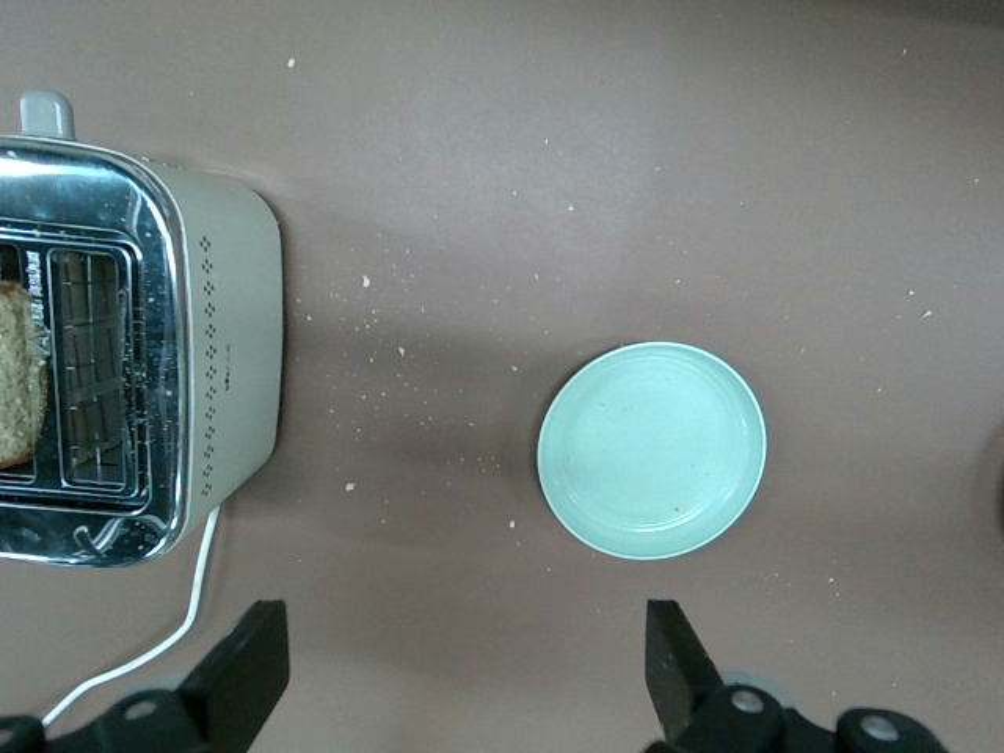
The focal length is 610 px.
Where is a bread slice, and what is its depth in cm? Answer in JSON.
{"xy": [18, 378], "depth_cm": 34.2}
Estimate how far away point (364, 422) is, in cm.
53.7
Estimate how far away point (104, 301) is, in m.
0.369
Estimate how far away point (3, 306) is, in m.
0.334
